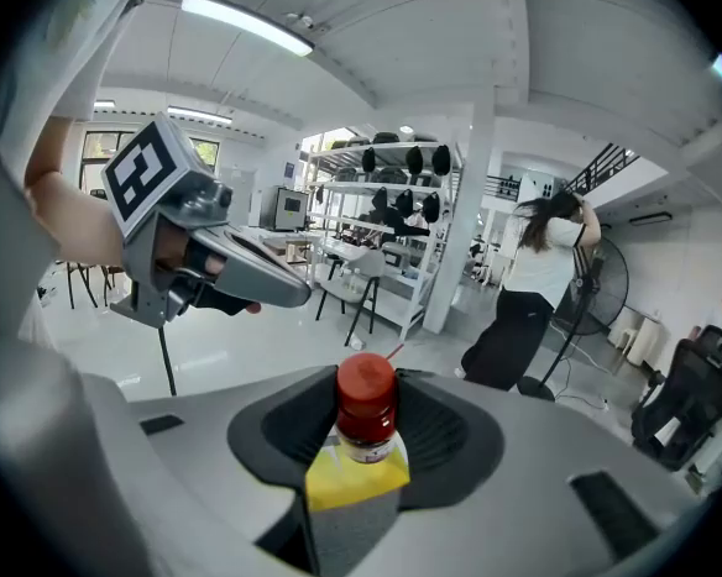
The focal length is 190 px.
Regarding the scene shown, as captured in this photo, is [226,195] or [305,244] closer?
[226,195]

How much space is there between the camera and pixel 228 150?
351.7cm

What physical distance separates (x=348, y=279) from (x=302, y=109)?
131.74 inches

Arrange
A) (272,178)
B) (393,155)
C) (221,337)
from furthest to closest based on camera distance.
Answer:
(272,178) > (393,155) > (221,337)

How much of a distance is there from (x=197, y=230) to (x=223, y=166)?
5.795m

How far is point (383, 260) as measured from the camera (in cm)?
170.6

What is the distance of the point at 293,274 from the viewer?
0.163 m

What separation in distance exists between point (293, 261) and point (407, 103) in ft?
8.497

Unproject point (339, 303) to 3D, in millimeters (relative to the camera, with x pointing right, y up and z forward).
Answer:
(-278, -192, 2382)

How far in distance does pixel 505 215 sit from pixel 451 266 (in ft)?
21.665

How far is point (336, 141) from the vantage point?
84.17 inches

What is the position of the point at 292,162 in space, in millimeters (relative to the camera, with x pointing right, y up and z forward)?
(-2211, 3969, 4985)

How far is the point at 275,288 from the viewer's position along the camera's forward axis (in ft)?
0.467

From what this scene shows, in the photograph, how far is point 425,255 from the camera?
5.039ft

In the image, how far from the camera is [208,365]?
3.679ft

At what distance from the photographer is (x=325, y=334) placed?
175.8 cm

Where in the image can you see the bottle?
(369, 414)

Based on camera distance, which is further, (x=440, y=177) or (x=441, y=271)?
(x=441, y=271)
